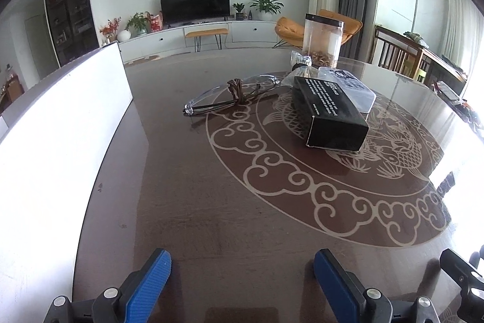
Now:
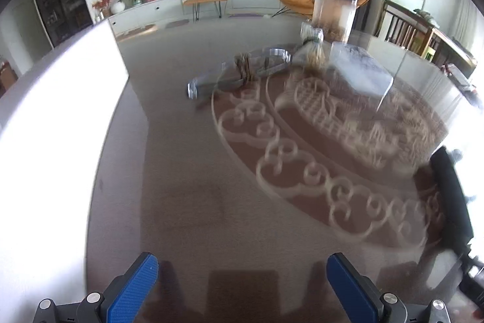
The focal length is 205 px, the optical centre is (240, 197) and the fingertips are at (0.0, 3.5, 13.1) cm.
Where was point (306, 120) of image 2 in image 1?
[291, 135]
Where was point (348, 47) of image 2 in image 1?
[333, 70]
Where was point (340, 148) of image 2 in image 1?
[324, 157]
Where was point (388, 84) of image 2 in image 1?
[371, 101]
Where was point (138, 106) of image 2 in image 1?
[139, 124]
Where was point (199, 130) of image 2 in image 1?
[193, 145]
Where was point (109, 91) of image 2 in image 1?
[113, 107]
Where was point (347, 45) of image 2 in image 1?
[333, 69]
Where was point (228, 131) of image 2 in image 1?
[219, 145]
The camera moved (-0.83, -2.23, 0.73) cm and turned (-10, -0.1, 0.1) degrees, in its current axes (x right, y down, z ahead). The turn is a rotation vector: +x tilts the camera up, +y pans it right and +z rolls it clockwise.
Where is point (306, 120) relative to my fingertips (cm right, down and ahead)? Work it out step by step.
In image 1: (291, 135)
Lens distortion: too large to triangulate
Estimated depth ≈ 16.2 cm
Right of the camera ≈ 5.6 cm
Down from the camera ≈ -6.7 cm
From the fingertips = (right, down, depth) - fingertips = (5.6, -6.7, 16.2) - (0.0, 3.5, 13.1) = (5.6, -10.2, 3.1) cm
Is that point where the fingertips would close? no
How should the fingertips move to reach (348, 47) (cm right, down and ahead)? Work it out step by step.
In image 1: (333, 70)
Lens distortion: too large to triangulate
Estimated depth ≈ 17.6 cm
Right of the camera ≈ 13.3 cm
Down from the camera ≈ -18.7 cm
From the fingertips = (right, down, depth) - fingertips = (13.3, -18.7, 17.6) - (0.0, 3.5, 13.1) = (13.3, -22.2, 4.5) cm
Is that point where the fingertips would close? no
